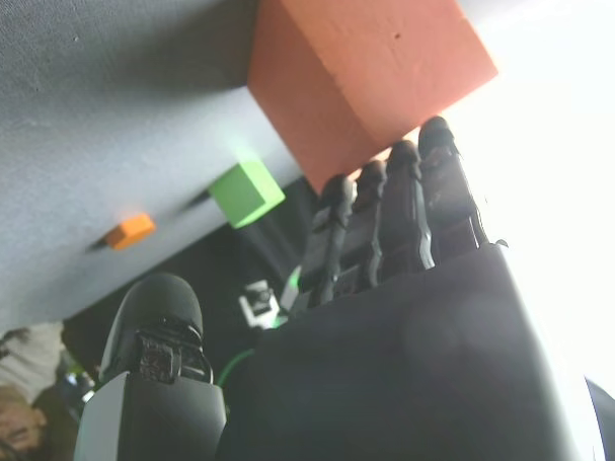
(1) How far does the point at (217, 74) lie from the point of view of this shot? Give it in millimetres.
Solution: 224 mm
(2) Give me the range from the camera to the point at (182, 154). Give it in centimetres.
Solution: 30.3 cm
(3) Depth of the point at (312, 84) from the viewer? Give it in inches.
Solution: 7.4 in
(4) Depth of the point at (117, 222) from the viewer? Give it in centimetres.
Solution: 36.1 cm
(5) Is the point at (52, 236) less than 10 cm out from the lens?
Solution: Nope
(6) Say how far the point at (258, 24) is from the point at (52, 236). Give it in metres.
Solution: 0.241 m
